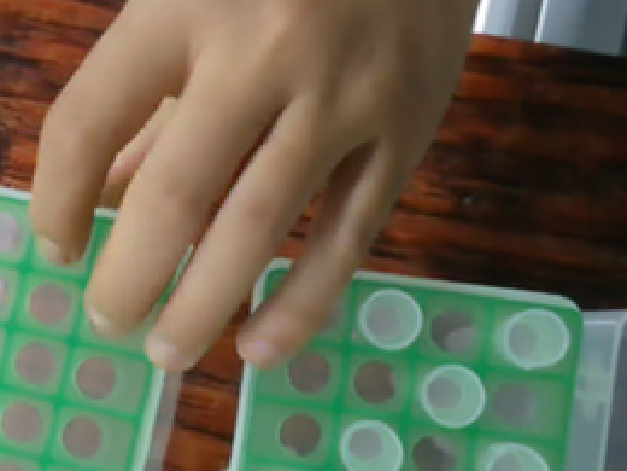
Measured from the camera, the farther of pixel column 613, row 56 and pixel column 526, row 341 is pixel column 613, row 56.
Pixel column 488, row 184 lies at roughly 44 cm from the camera.
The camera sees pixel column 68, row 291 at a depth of 29 cm.
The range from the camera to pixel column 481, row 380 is 29 cm.
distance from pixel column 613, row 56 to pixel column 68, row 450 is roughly 27 cm
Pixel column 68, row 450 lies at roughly 29 cm from the camera.
